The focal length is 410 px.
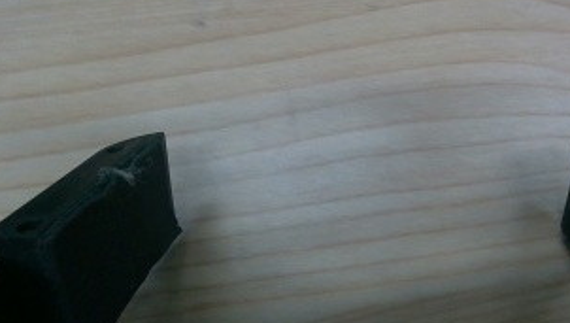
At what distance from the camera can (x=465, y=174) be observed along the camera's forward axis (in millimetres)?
102

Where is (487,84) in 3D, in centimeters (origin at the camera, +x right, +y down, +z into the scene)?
(5.8, -2.2, 11.1)

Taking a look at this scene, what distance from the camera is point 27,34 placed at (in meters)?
0.143

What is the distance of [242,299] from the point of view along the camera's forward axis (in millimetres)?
100

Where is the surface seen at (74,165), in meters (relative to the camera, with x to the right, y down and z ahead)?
(-0.058, 0.001, 0.122)

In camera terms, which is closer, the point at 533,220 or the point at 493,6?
the point at 533,220

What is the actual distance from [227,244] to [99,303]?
0.043 m

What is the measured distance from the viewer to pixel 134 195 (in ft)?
0.241

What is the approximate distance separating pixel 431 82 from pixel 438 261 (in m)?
0.051

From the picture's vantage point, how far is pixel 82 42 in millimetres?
139

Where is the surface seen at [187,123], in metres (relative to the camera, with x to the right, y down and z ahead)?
(-0.027, -0.011, 0.121)

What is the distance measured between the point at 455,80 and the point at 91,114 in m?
0.108

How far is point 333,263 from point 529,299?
0.046m

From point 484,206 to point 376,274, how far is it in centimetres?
3.2

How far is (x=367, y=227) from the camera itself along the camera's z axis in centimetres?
10.2

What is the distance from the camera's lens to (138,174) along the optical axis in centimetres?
7.6

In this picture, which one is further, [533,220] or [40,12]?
[40,12]

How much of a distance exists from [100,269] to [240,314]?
0.141 ft

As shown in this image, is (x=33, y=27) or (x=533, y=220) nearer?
(x=533, y=220)

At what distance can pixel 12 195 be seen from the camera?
0.121m

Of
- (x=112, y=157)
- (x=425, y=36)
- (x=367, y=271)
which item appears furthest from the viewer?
(x=425, y=36)

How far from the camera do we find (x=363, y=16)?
12.6 centimetres

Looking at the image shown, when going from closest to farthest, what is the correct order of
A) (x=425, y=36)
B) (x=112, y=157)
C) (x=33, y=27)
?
(x=112, y=157) < (x=425, y=36) < (x=33, y=27)
